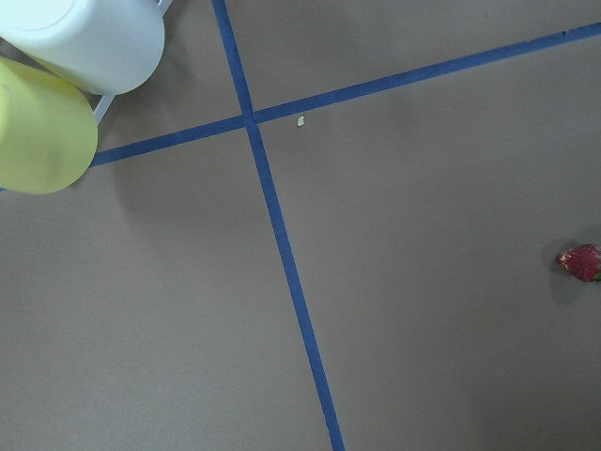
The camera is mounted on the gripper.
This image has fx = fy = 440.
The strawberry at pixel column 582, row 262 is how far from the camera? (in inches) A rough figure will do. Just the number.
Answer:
13
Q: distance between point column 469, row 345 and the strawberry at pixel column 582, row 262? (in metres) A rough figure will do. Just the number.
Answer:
0.11
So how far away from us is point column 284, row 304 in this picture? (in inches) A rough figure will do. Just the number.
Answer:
14
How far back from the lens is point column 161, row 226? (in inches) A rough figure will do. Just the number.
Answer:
14
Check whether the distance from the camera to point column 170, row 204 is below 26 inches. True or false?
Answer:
true
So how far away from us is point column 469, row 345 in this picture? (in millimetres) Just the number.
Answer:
360
